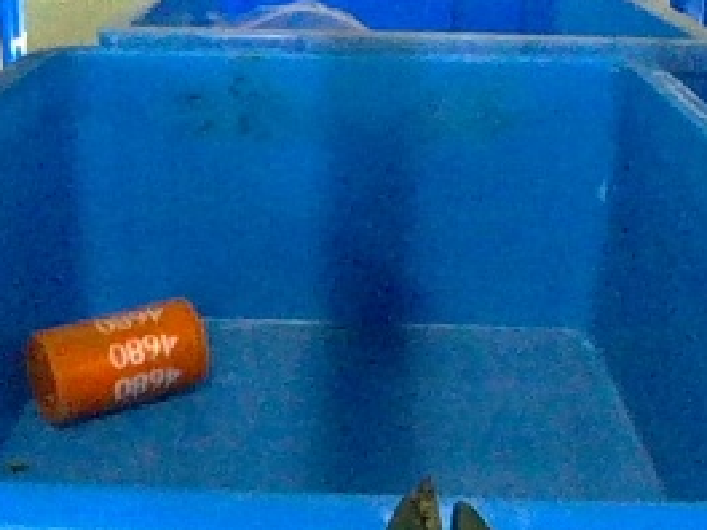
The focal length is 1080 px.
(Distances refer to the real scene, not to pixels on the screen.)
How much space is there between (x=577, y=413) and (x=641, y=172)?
0.124 m

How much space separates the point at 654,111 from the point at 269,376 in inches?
9.30

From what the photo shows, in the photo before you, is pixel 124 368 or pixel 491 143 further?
pixel 491 143

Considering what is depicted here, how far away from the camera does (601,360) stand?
23.19 inches

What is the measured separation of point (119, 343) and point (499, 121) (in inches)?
9.19

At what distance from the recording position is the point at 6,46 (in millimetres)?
965

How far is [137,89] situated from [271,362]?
16.4 centimetres

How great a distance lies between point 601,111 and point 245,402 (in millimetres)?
243

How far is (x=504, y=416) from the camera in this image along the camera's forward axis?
541mm

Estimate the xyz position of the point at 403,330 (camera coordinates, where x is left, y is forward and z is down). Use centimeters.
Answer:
(-2.7, 61.7, 3.8)

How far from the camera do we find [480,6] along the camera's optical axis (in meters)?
1.033

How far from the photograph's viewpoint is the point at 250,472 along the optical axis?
0.494m

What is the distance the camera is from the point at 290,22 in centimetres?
81.9

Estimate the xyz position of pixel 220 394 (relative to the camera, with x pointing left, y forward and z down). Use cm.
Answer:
(6.9, 55.2, 6.7)

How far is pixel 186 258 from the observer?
608 millimetres

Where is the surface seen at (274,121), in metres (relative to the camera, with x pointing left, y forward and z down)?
(0.044, 0.582, -0.078)

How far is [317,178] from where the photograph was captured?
0.593 m

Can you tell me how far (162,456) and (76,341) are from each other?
6.8 cm

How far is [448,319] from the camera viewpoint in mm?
624
